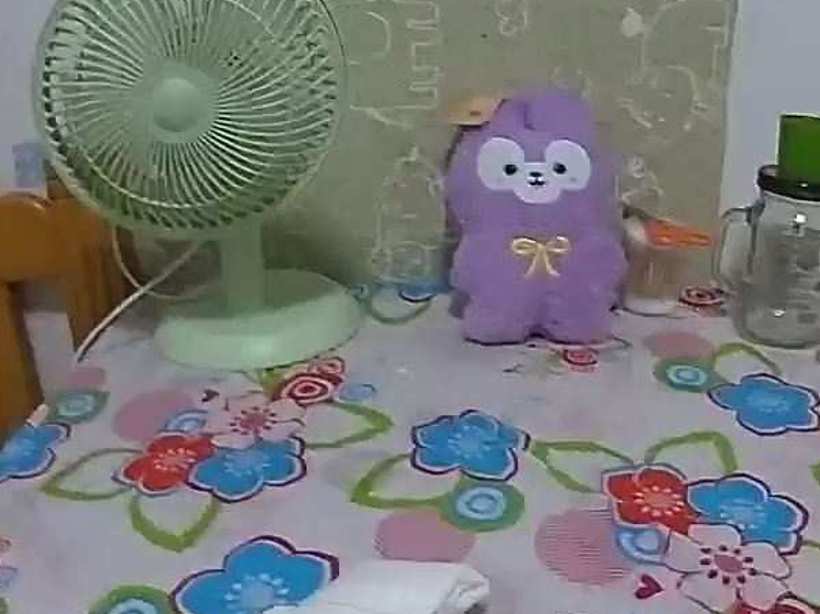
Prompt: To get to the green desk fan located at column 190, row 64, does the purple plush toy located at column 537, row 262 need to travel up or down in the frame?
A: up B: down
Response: A

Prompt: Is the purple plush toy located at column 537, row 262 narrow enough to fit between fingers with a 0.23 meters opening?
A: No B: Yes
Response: B

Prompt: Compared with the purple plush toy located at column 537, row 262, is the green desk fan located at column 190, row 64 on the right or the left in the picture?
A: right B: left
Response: B

